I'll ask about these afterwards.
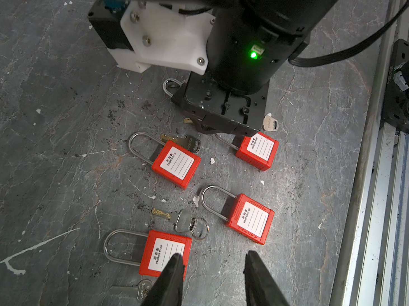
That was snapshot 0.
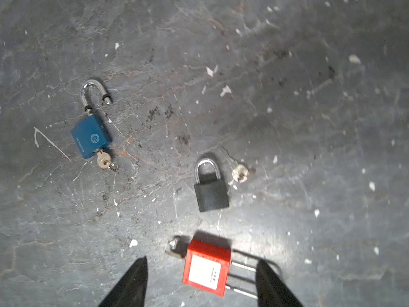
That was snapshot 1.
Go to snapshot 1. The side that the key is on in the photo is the left.
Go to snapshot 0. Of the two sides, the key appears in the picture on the left.
